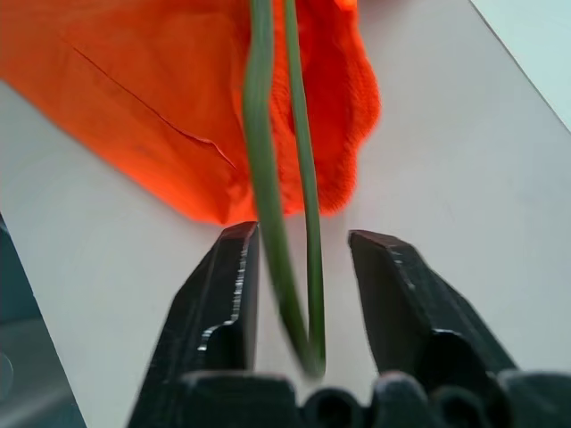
Input: I'd like the distance from the camera to pixel [33, 99].
A. 5 in
B. 9 in
C. 3 in
D. 1 in
Output: B.
Input: i need the depth for pixel [142, 92]
A. 3 in
B. 9 in
C. 6 in
D. 4 in
Output: B.
Input: How do pixel [92, 107] and pixel [547, 380] compare, which is closer to the camera?
A. pixel [92, 107]
B. pixel [547, 380]
Output: B.
Input: How far into the scene is pixel [248, 231], counting from the camera?
A. 7 in
B. 3 in
C. 14 in
Output: B.
Input: How far is pixel [97, 107] from me, looking through this camera?
A. 19 in
B. 9 in
Output: B.
